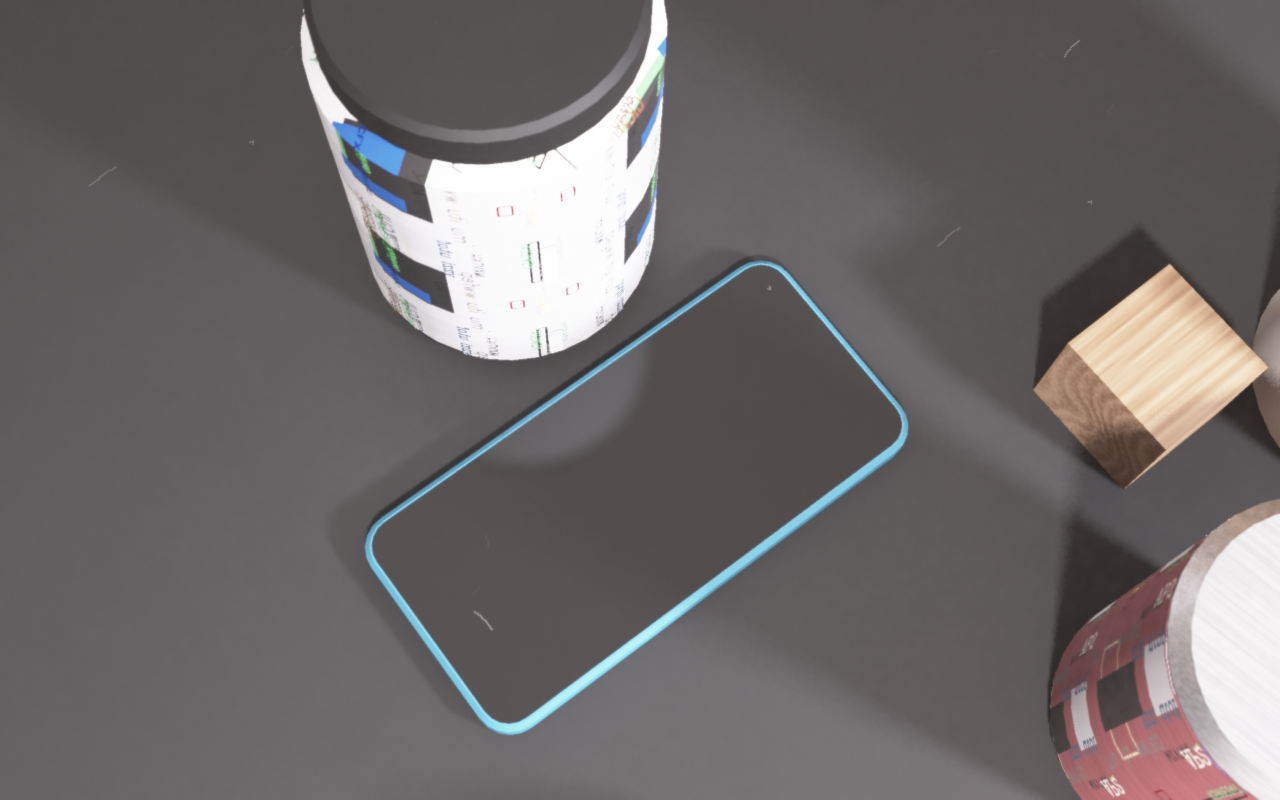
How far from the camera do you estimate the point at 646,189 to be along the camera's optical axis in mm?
441

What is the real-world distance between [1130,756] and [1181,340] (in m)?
0.123

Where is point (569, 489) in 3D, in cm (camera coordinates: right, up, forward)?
(-2.0, -2.6, 47.4)

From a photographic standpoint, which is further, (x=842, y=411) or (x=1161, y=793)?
(x=842, y=411)

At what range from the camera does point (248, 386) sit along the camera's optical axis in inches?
19.32

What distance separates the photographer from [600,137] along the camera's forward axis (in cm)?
38.6

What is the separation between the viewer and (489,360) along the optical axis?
495mm

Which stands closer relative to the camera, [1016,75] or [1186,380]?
[1186,380]

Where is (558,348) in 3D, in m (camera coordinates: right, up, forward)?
(-0.024, 0.015, 0.488)

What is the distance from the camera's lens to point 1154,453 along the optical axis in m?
0.455

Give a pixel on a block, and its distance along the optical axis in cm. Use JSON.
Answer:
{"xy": [1147, 376], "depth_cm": 45.5}

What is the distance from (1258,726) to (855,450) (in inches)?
6.06

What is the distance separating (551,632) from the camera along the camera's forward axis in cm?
46.0

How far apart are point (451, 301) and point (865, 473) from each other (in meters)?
0.130

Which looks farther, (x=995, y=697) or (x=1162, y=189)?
(x=1162, y=189)

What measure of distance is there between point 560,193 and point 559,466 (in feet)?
0.353

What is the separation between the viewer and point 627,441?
47.9 cm

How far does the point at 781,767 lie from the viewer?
458 mm
